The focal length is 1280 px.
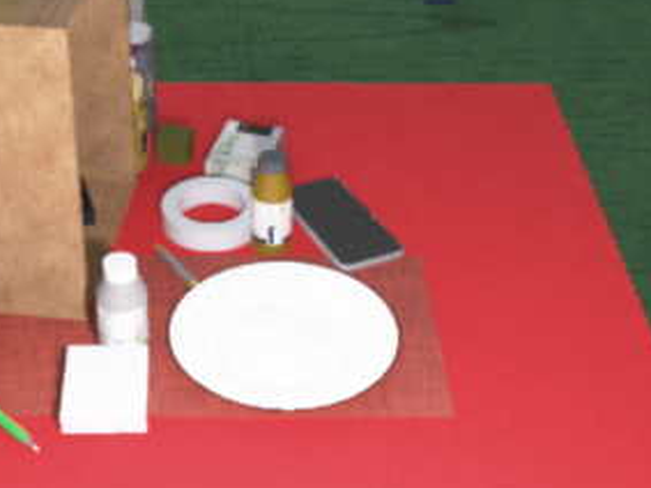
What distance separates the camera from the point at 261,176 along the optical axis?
1.32m

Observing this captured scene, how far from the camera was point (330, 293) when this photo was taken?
4.246 ft

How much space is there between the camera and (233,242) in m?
1.37

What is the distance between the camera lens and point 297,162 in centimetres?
152.0

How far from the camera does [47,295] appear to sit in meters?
1.25

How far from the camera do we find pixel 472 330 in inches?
50.45

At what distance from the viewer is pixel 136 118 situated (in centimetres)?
143.2

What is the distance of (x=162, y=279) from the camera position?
131.9 cm

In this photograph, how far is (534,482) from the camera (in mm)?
1121
